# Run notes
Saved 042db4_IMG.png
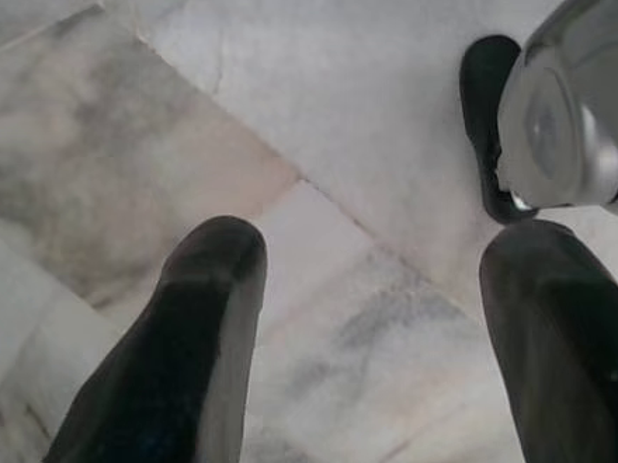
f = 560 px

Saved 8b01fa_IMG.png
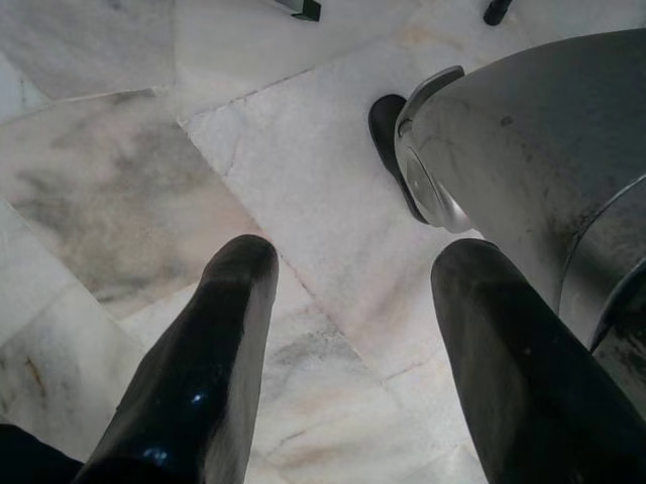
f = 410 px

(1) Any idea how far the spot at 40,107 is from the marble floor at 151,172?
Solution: 172 mm
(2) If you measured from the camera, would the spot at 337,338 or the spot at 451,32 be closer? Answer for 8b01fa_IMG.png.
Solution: the spot at 451,32
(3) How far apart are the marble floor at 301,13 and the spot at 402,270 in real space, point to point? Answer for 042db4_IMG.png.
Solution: 282 mm
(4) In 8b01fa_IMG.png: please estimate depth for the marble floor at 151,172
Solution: 579 mm
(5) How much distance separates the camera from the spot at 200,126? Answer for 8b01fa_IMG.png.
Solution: 560 mm
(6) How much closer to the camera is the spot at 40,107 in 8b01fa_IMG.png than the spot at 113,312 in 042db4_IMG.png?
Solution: 109 mm
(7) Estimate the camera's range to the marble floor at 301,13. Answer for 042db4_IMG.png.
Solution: 549 mm
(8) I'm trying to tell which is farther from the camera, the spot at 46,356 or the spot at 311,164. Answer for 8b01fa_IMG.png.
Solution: the spot at 46,356
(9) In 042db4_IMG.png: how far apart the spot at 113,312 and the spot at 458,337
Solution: 396 mm
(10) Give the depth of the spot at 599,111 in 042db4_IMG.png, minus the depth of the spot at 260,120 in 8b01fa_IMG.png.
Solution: -359 mm
